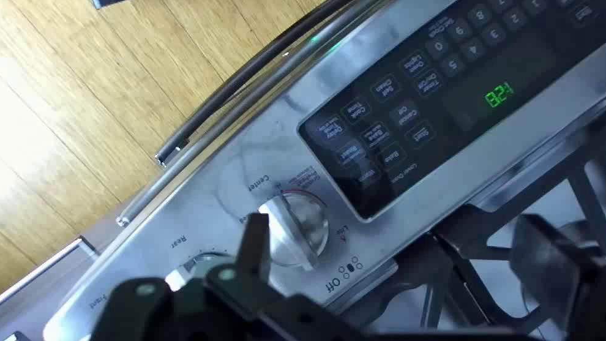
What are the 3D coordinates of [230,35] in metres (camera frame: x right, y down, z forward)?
(-0.190, -0.354, 1.184)

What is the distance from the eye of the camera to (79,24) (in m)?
1.117

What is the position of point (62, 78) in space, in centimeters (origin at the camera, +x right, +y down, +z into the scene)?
(-60.9, -23.3, 114.3)

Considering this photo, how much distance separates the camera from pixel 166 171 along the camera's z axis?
35.1 cm

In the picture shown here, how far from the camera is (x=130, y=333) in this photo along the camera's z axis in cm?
9.1

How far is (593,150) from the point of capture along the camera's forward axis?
32.4 centimetres

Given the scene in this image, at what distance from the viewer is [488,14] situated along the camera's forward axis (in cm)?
32.0

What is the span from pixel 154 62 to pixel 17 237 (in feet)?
2.002

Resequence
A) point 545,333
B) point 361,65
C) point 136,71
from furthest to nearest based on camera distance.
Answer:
point 136,71
point 545,333
point 361,65

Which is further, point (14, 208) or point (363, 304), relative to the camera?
point (14, 208)

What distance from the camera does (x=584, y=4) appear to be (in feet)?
1.068

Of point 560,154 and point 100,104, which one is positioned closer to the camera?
point 560,154

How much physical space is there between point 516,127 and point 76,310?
34.1cm

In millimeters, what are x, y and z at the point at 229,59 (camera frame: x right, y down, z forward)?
(-194, -294, 1201)

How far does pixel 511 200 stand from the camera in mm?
323

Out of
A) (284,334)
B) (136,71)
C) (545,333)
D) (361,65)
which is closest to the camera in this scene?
(284,334)

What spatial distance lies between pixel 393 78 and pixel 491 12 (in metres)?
0.083

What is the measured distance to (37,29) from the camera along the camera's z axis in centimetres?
110.5

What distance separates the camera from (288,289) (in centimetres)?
31.6

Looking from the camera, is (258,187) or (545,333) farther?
(545,333)

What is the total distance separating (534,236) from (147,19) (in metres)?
1.168

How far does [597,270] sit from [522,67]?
24.4cm

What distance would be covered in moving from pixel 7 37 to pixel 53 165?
330mm
